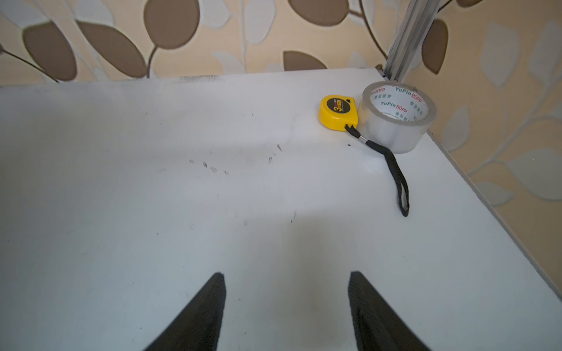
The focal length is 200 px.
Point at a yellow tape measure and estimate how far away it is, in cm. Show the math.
Position in the image: (338, 110)
Endpoints: (318, 113), (357, 113)
Apparent size = 357 - 318 = 39 px
True size ≈ 5.4 cm
Distance from the camera = focal length · true size / apparent size = 200 · 5.4 / 39 = 27.7 cm
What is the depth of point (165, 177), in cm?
23.7
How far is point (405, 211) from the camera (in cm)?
21.4
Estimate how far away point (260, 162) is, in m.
0.253
